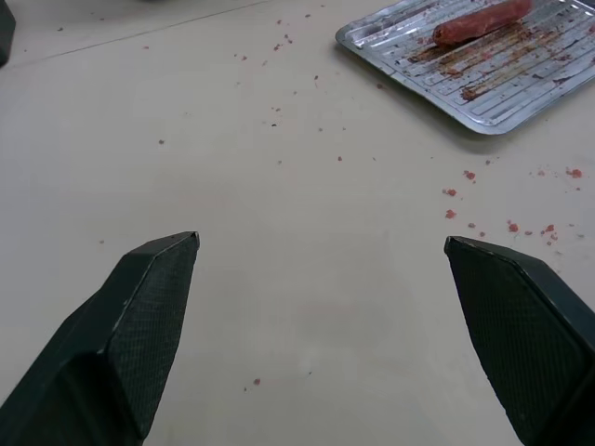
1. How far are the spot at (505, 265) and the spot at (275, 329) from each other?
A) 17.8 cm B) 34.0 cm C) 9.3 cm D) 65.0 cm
C
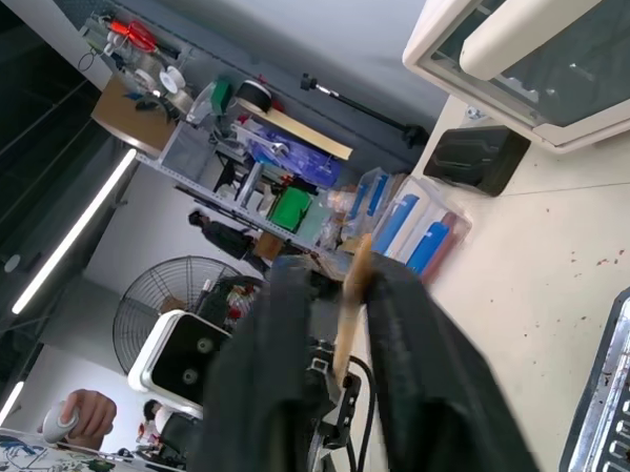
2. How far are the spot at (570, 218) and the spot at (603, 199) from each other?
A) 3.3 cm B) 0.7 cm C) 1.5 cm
A
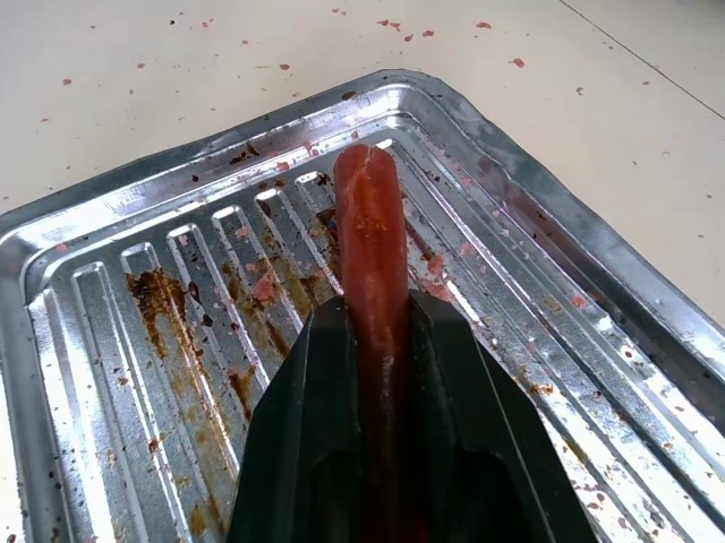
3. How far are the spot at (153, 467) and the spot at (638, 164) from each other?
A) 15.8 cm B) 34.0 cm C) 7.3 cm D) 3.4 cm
A
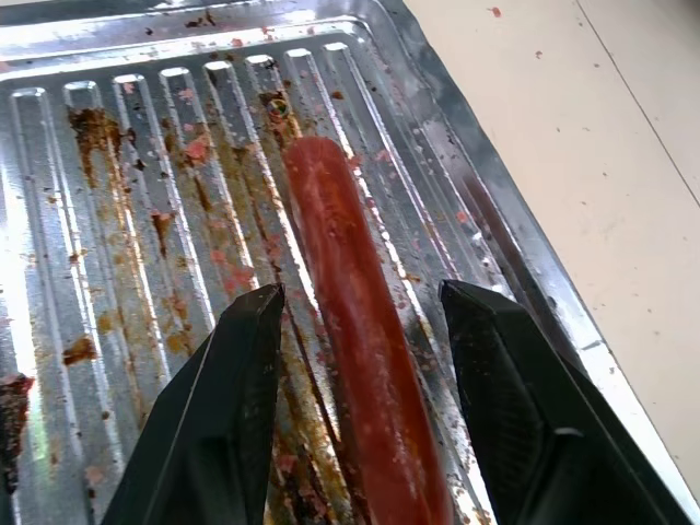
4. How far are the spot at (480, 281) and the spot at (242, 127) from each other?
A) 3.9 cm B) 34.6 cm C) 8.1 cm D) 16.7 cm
C
